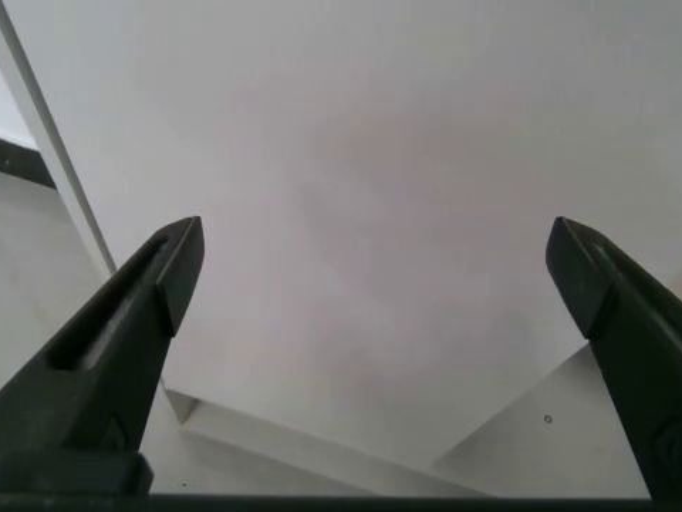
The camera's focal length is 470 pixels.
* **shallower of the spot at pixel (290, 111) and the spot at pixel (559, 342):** The spot at pixel (290, 111).
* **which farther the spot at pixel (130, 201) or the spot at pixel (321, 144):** The spot at pixel (130, 201).
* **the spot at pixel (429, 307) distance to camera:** 23.5 cm.
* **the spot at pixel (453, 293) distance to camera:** 22.2 cm.
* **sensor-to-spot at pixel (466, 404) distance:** 30.9 cm.
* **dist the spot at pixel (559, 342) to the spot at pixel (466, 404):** 9.6 cm.
